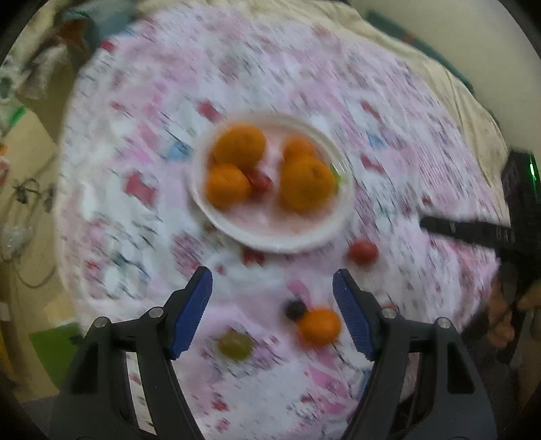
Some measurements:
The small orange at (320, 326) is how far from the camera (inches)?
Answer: Maybe 6.7 inches.
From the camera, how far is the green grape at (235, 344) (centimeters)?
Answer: The green grape at (235, 344) sits about 15.3 centimeters away.
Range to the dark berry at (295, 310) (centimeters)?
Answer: Depth: 18.8 centimeters.
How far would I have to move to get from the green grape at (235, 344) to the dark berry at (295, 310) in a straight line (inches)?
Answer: Around 2.6 inches, point to point.
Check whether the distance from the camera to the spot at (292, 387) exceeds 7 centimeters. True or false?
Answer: true
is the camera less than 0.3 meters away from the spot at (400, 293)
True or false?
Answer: true
